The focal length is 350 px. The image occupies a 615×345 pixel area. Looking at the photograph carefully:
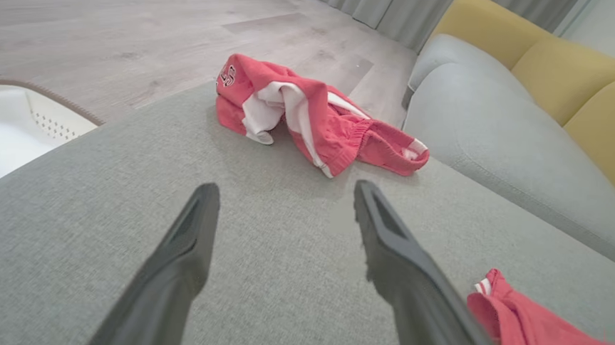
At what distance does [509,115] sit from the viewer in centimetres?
106.9

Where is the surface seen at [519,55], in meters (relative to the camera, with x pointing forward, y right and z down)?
(2.663, 1.599, -0.884)

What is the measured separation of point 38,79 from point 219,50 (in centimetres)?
77.0

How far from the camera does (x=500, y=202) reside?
491 mm

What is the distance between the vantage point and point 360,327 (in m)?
0.235

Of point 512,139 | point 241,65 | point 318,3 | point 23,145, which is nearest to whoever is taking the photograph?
point 241,65

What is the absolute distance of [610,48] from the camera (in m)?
2.229

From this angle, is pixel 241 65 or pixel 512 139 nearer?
pixel 241 65

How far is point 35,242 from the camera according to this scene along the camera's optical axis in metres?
0.195

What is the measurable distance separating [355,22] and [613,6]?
6.735 ft

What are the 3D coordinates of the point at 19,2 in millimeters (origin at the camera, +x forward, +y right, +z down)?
(1067, -977, -580)

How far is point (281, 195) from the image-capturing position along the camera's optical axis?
11.77 inches

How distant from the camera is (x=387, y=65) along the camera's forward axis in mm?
2650

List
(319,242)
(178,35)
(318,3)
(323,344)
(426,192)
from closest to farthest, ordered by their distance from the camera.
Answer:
1. (323,344)
2. (319,242)
3. (426,192)
4. (178,35)
5. (318,3)

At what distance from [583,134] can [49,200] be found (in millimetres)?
1768

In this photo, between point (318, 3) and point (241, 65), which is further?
point (318, 3)

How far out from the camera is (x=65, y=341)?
0.545 ft

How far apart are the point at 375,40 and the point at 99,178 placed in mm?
3374

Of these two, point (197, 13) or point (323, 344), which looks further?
point (197, 13)

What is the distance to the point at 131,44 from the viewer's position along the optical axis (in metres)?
1.177

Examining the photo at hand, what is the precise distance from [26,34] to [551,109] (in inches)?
85.79

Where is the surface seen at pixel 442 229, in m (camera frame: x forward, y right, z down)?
(0.357, 0.134, 0.057)

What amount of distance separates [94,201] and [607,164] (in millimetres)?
1517
